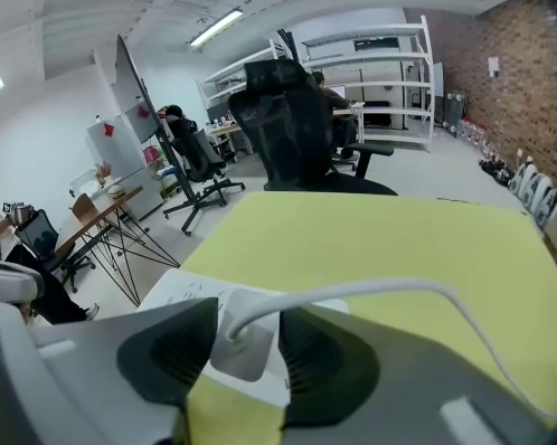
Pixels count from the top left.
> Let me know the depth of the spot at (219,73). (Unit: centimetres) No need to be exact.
Roughly 250 cm.
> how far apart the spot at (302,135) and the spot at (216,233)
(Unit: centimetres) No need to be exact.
Roughly 72 cm in a straight line.
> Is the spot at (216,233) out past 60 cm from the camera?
no
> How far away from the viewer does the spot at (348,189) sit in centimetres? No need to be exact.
It's about 81 cm away.
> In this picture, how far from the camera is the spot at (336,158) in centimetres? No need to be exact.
I'd estimate 218 cm.
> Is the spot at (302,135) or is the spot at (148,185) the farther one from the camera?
The spot at (148,185) is more distant.
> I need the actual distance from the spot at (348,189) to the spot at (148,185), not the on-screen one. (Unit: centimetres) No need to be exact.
About 260 cm.
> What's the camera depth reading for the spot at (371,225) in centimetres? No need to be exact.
The camera is 24 cm from the spot at (371,225).
